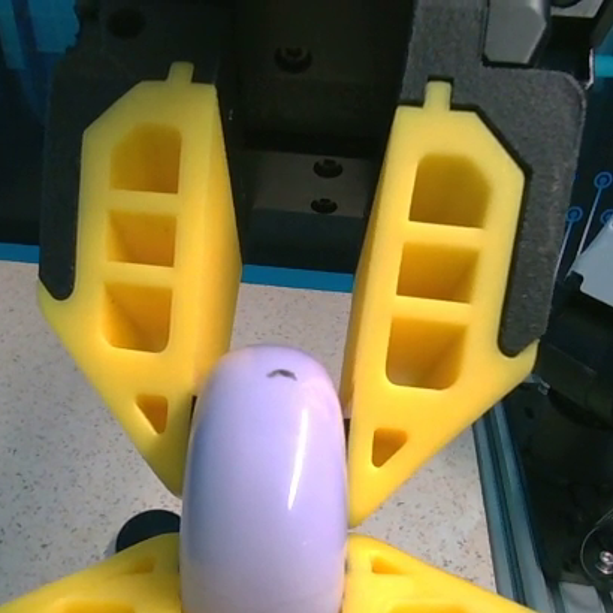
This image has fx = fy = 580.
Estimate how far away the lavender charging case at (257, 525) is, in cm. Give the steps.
Actual size ≈ 1.9 cm
Edges: (178, 525), (347, 525)
Size in pixels = 347 - 178 = 169 px
Distance = focal length · actual size / size in pixels = 580 · 1.9 / 169 = 6.5 cm
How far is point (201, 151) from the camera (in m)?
0.085
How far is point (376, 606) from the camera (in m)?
0.067
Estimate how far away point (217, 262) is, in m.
0.098
